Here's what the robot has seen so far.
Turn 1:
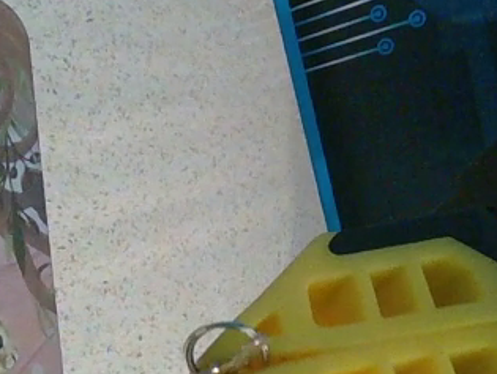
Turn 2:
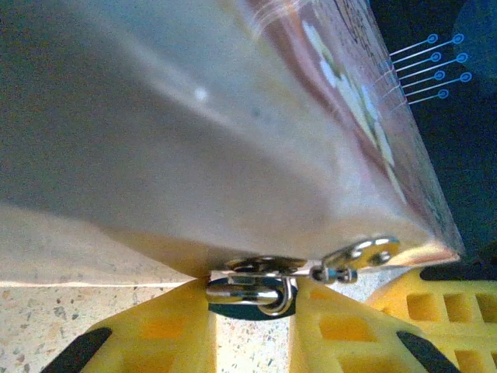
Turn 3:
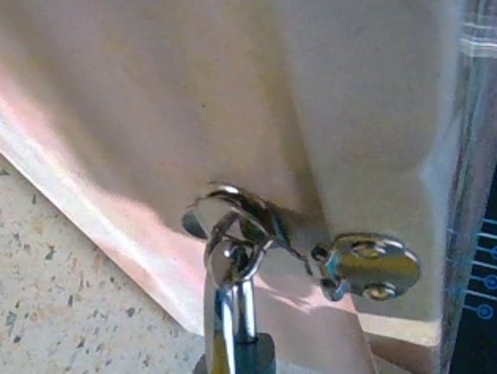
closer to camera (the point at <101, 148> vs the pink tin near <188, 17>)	The pink tin near <188, 17>
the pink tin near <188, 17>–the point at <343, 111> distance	1.9 cm
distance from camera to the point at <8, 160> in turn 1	20.6 cm
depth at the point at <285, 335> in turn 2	21.2 cm
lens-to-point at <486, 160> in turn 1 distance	16.0 cm
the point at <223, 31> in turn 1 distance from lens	55.4 cm
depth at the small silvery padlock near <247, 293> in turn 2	7.6 cm
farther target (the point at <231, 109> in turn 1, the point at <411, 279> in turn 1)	The point at <231, 109> in turn 1
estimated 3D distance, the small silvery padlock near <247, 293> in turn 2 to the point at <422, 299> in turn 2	8.2 cm
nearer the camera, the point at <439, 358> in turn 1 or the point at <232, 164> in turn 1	The point at <439, 358> in turn 1
